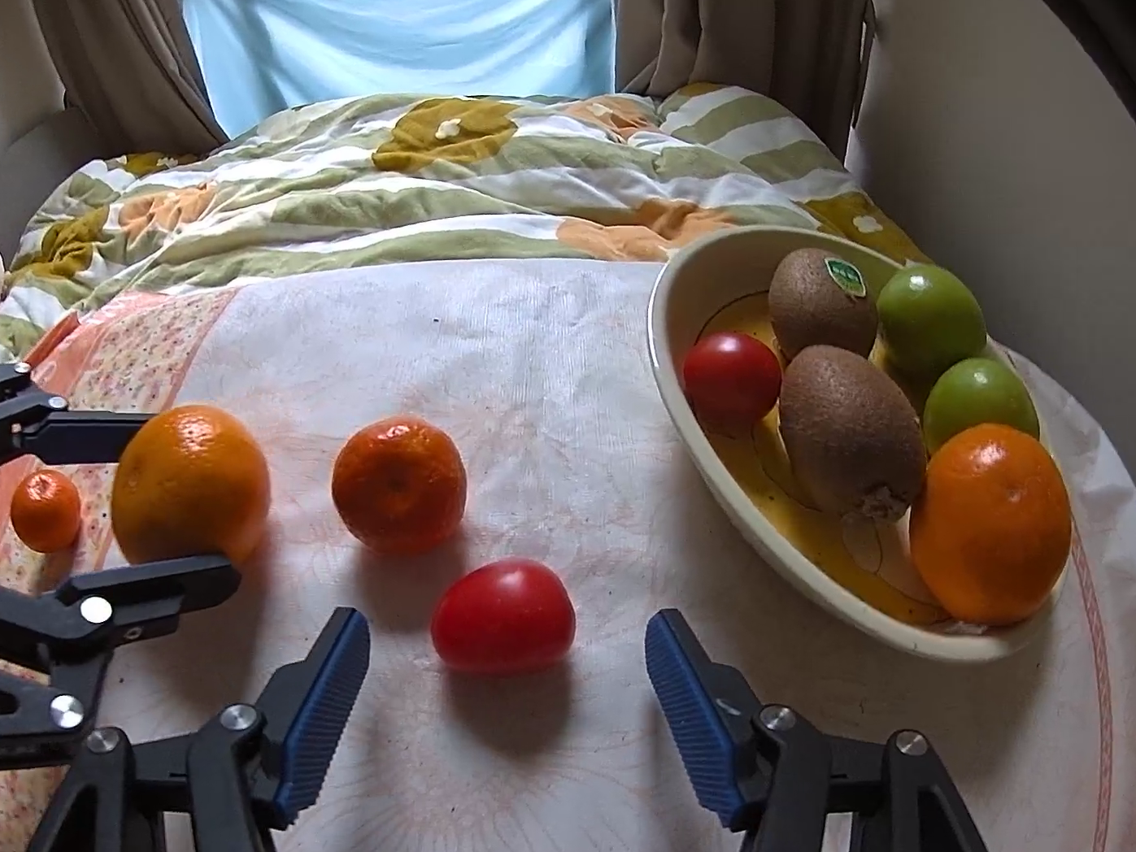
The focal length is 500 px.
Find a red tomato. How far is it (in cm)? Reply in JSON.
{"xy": [504, 616], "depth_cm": 10.9}
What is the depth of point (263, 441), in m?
0.18
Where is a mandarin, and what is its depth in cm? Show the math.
Pixel: (398, 482)
Endpoints: (374, 423), (426, 551)
Apparent size = sqrt((426 - 374)^2 + (551 - 423)^2) = 138 px
True size: about 3.8 cm
Distance = focal length * true size / apparent size = 500 * 3.8 / 138 = 13.8 cm
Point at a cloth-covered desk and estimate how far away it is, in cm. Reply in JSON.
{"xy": [504, 358], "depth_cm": 18.7}
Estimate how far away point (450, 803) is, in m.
0.11
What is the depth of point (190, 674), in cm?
12.9
